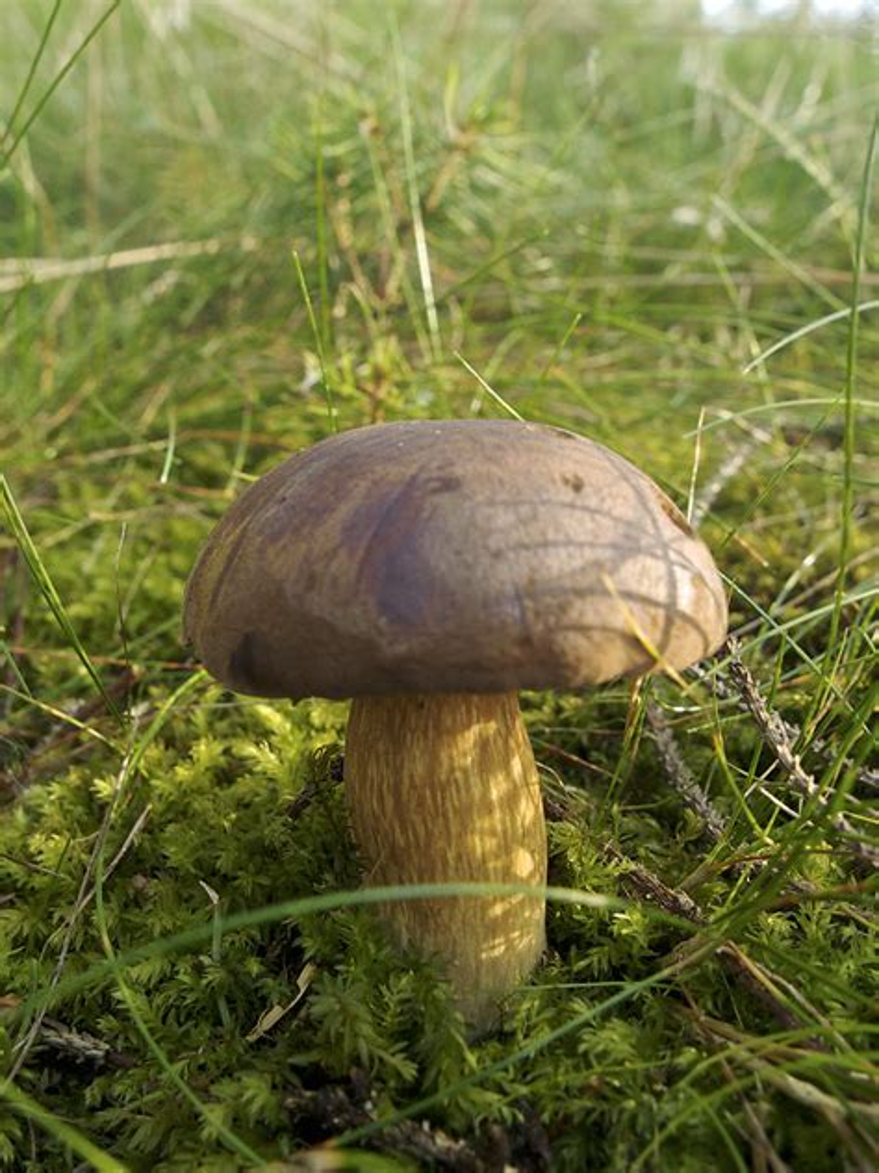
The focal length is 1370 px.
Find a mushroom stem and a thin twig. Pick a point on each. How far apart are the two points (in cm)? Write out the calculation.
Mushroom stem: pixel (453, 830), depth ≈ 21.4 cm
Thin twig: pixel (683, 776), depth ≈ 24.2 cm
Offset in the image plane ≈ 4.1 cm
Depth offset = 24.2 − 21.4 = 2.8 cm
Total distance = √(offset in the image plane² + depth offset²) = √(4.1² + 2.8²) = 5.0 cm
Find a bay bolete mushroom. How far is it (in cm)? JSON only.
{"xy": [451, 643], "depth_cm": 17.6}
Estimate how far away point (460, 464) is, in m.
0.188
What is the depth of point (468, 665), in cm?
17.6
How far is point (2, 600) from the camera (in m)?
0.320
